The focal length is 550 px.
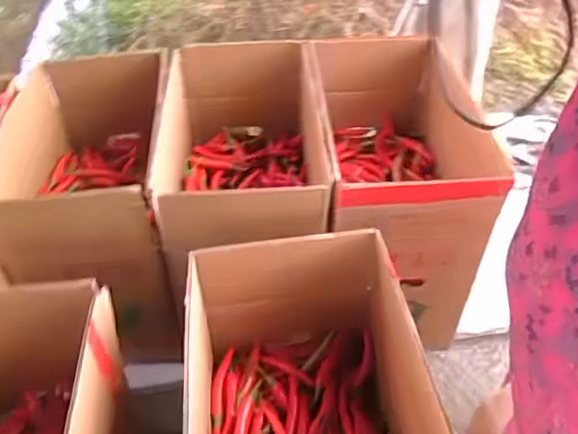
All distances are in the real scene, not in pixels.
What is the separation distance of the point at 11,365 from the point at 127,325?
30.6 cm

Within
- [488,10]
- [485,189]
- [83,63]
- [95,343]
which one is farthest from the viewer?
[488,10]

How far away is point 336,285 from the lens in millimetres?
986

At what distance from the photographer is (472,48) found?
1.424 m

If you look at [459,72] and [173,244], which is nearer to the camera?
[173,244]

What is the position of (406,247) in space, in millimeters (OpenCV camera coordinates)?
(214, 53, 1060)

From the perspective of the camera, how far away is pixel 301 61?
1.305 m

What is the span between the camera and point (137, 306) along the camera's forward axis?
1.215 m

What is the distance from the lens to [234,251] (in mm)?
887

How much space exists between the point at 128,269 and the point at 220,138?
0.453 metres

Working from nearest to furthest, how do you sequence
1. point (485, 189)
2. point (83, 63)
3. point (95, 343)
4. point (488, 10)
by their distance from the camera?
point (95, 343)
point (485, 189)
point (83, 63)
point (488, 10)

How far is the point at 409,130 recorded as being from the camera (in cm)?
149.8

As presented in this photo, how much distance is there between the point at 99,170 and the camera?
1275 mm

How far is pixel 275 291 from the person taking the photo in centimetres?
97.9

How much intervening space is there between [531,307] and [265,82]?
1.156 m

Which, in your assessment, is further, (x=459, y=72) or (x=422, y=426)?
(x=459, y=72)

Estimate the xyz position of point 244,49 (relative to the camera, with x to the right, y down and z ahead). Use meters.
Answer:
(-0.106, -0.393, 1.253)

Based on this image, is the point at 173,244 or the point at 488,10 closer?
the point at 173,244

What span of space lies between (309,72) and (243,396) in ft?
2.477

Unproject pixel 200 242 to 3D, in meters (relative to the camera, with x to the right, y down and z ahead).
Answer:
(-0.159, 0.043, 0.967)

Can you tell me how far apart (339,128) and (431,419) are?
82.5cm

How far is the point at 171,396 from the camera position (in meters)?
1.290

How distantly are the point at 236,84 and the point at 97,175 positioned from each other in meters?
0.407
